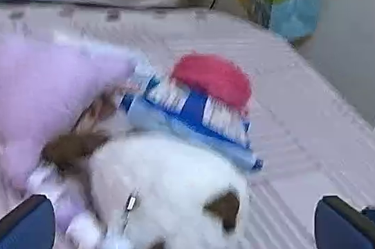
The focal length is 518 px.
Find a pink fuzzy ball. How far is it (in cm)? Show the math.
Pixel: (216, 79)
Edges: (177, 59), (251, 94)
Size in the image = sqrt((251 - 177)**2 + (94 - 59)**2) = 82 px
Actual size ~ 6.5 cm
Distance = focal length * actual size / size in the image = 518 * 6.5 / 82 = 41.1 cm
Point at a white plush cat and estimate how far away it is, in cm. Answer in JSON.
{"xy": [167, 196], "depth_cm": 24.8}
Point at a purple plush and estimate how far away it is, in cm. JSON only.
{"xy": [36, 93], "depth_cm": 31.2}
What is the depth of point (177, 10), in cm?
60.9
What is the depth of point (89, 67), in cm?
32.6
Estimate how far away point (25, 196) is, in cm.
30.5
